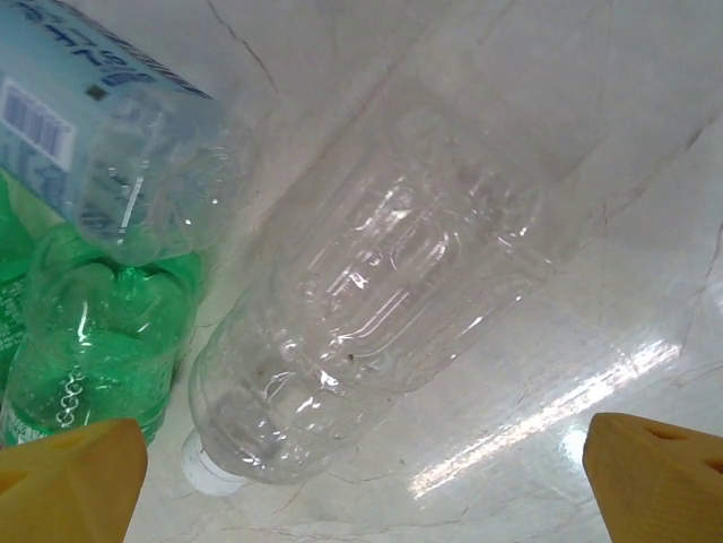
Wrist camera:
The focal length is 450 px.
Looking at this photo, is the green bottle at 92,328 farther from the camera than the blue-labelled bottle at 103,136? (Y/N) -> Y.
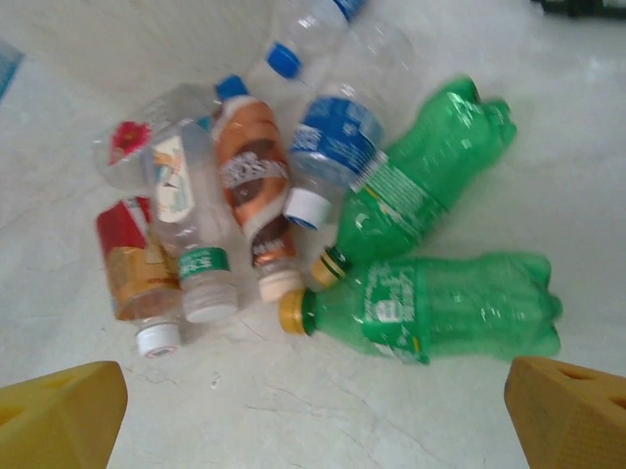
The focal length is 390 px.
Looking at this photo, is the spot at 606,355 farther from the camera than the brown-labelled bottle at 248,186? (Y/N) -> N.
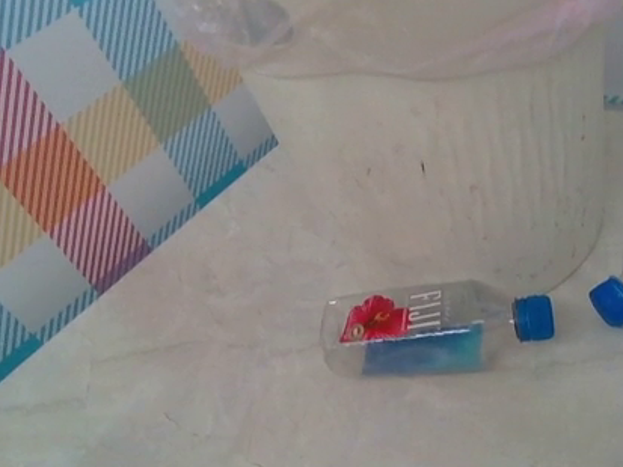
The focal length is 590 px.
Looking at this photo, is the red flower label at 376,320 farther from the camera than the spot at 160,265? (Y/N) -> N.
